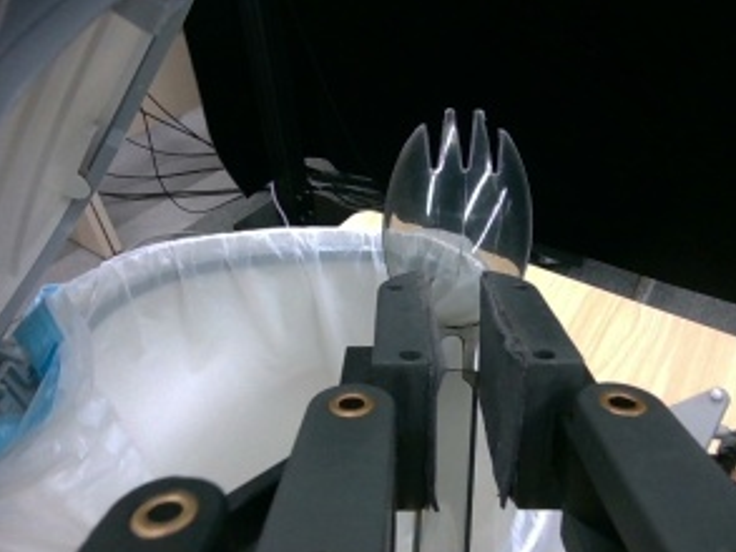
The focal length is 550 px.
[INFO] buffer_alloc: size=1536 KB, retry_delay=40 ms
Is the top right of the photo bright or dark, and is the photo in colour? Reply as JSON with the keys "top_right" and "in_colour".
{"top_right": "dark", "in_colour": true}
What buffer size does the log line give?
The log line gives a buffer size of 1536 KB.
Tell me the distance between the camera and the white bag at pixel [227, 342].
Approximately 31.8cm
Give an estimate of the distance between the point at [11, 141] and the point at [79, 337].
Approximately 10.6cm
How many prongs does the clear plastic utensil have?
The clear plastic utensil has four prongs.
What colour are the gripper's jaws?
Black or dark grey
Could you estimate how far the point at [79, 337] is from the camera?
Approximately 23.5cm
